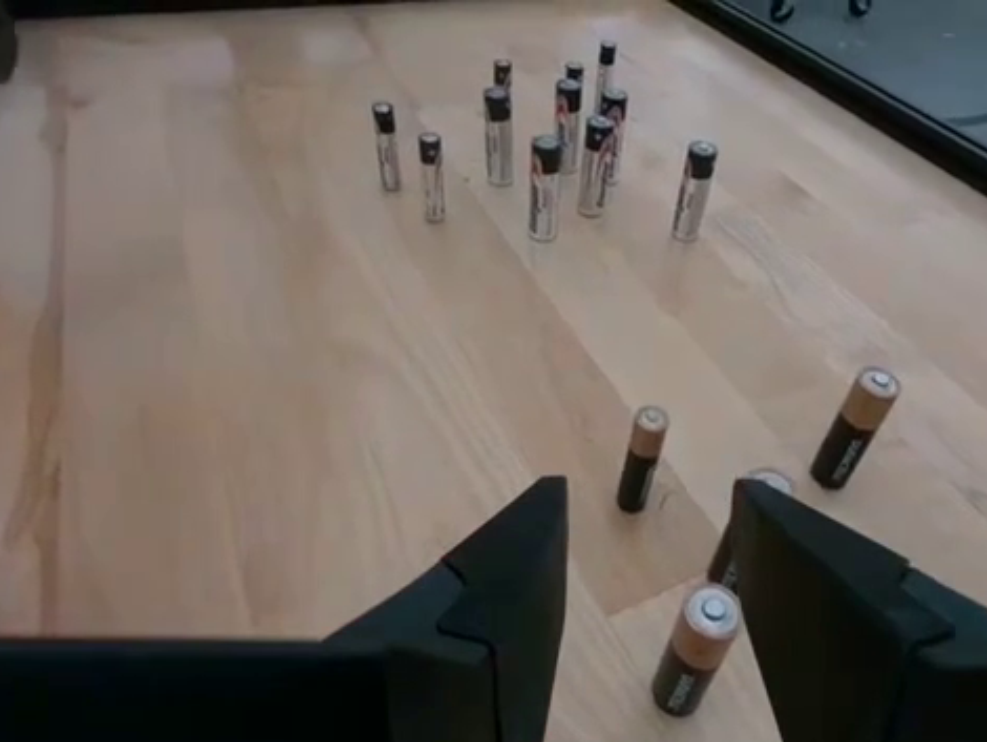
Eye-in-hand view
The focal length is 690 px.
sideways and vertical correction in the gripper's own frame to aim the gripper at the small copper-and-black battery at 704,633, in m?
Right: 0.014 m, then down: 0.046 m.
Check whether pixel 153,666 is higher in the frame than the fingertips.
No.
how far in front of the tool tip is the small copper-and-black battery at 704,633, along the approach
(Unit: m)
0.024 m.
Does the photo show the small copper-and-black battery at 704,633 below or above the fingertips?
Below.
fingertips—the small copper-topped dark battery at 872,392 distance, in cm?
12.5 cm.
